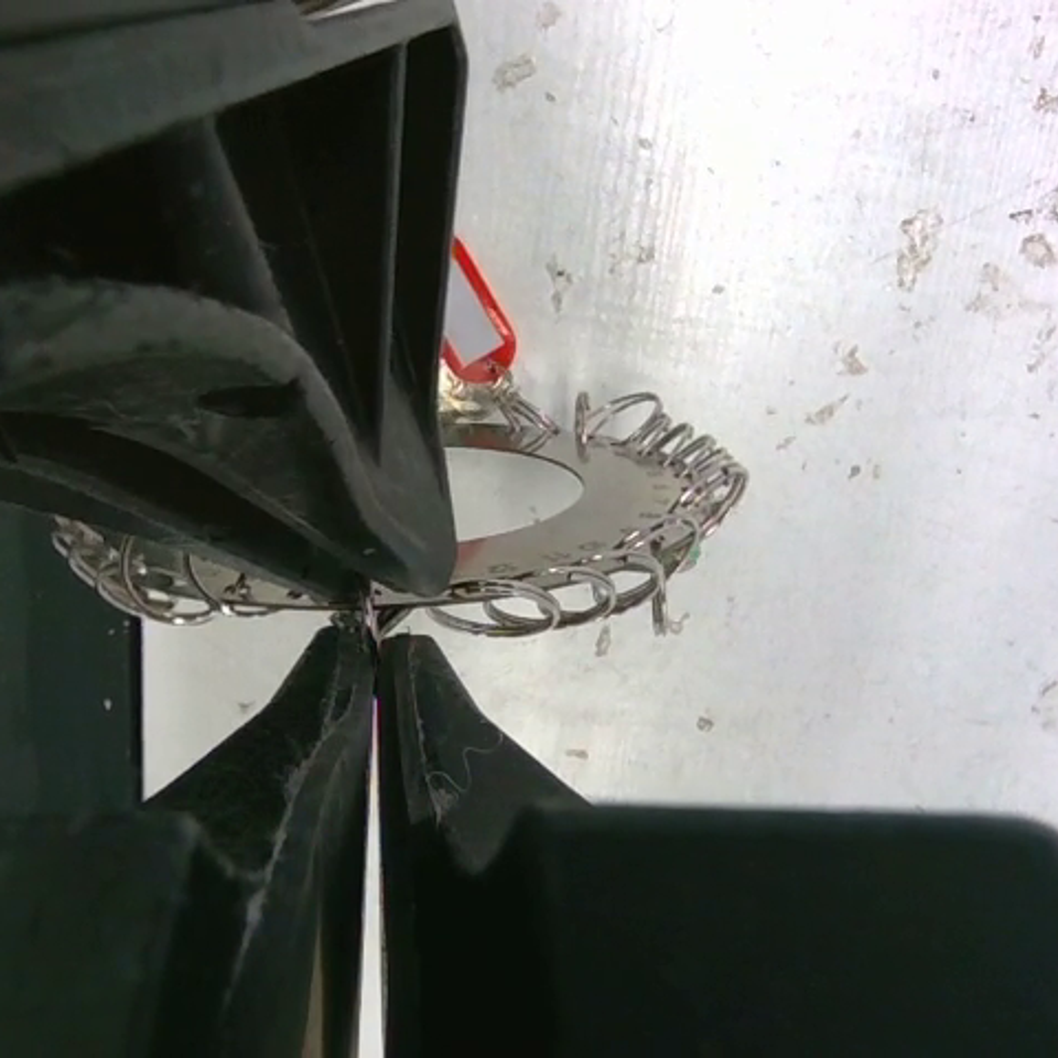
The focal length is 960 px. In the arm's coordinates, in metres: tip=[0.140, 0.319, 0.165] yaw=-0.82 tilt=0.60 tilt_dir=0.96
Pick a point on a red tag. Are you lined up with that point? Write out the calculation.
Red tag: pixel (479, 336)
Spot straight below the gripper: (449, 442)
Offset right in the picture ≈ 0.009 m
Offset up in the picture ≈ 0.033 m
Picture right, in the arm's axes = (cos(yaw), sin(yaw)) = (cos(-0.82), sin(-0.82)) = (0.682, -0.731)
Picture up, in the arm's axes = (-sin(yaw), cos(yaw)) = (0.731, 0.682)
Move = offset right × picture right + offset up × picture up = 0.009 × (0.682, -0.731) + 0.033 × (0.731, 0.682) = (0.030, 0.016) m
Goal = tip + move = (0.140, 0.319) + (0.030, 0.016) = (0.170, 0.335) m
Length of the move = √(0.030² + 0.016²) = 0.034 m
Lined up (within 0.02 m)? 0.034 ≥ 0.02, so no
